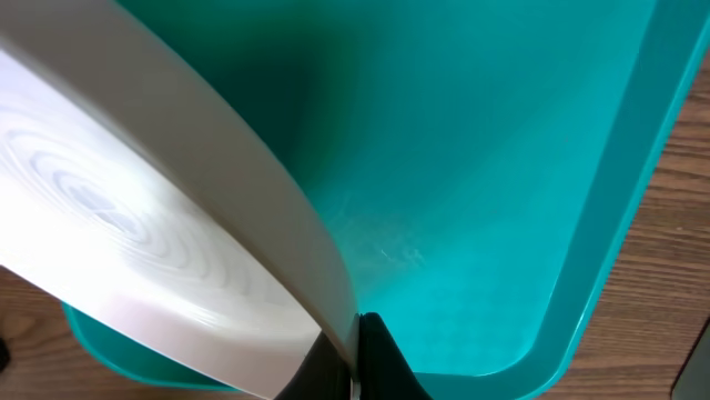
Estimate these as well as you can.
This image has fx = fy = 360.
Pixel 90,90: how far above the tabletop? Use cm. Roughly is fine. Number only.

13

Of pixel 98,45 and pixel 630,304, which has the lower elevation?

pixel 630,304

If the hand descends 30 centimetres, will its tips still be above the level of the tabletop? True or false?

false

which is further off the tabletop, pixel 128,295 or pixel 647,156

pixel 128,295

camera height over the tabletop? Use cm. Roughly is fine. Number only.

18

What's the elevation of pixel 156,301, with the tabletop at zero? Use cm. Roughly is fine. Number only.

6

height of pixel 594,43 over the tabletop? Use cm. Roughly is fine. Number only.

0

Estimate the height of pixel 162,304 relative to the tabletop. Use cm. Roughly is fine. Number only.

6

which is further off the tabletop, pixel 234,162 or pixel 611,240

pixel 234,162

